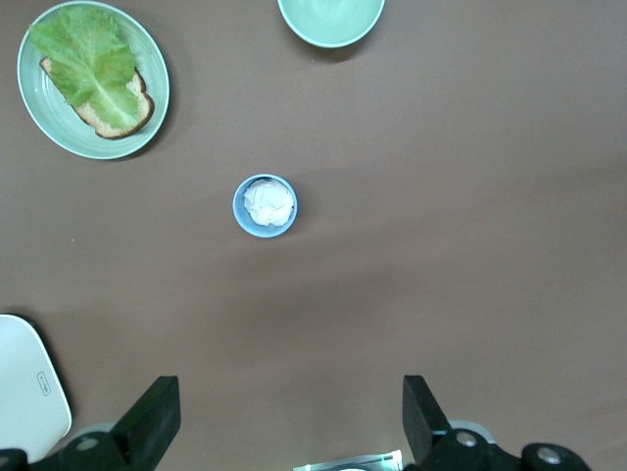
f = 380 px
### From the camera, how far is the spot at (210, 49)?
52.3cm

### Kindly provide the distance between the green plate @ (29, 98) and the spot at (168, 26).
21.3cm

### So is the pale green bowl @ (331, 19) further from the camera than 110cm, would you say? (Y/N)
N

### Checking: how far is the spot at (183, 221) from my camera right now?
57.5cm

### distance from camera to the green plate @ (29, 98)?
51.2cm

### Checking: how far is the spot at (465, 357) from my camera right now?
63.3cm

